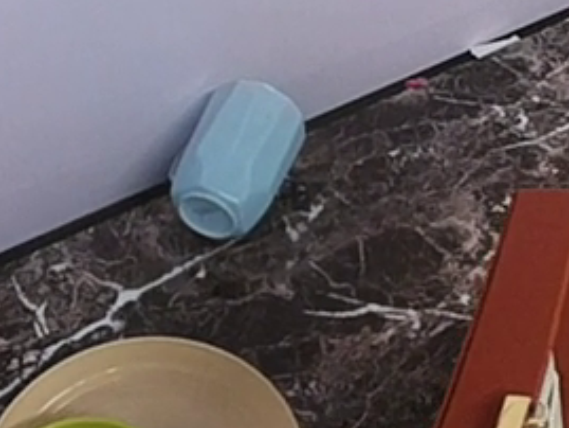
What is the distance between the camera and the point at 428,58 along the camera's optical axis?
0.724 m

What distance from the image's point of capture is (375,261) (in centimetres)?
53.7

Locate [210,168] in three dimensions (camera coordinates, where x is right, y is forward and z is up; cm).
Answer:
(-5.3, 51.8, 3.3)

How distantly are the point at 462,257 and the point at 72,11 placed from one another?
0.339m

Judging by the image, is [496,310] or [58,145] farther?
[58,145]

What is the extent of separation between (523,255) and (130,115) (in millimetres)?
396

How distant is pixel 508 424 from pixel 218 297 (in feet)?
1.118

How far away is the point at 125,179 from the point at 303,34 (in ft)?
0.652

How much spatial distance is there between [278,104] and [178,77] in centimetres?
8.7

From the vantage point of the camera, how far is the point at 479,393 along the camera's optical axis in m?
0.220

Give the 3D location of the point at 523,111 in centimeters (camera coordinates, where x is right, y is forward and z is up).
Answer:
(22.4, 64.9, 9.3)

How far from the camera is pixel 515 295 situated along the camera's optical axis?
0.800 feet

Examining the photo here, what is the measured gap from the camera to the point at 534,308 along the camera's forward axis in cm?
23.6

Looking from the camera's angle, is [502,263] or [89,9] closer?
[502,263]

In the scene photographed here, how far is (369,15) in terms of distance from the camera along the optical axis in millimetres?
646

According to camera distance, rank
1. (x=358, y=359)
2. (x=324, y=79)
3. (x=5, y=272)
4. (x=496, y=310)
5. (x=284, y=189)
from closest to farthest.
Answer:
(x=496, y=310) → (x=358, y=359) → (x=5, y=272) → (x=284, y=189) → (x=324, y=79)

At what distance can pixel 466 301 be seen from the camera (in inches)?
19.77

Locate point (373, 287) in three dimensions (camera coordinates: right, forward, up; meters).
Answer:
(0.064, 0.519, -0.053)

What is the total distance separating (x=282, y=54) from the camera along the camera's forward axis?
62.0 cm

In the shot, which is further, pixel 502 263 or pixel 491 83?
pixel 491 83

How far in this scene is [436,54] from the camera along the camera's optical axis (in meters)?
0.728

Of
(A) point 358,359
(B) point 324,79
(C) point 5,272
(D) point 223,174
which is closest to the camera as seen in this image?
(A) point 358,359

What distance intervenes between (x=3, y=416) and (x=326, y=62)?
0.413 metres
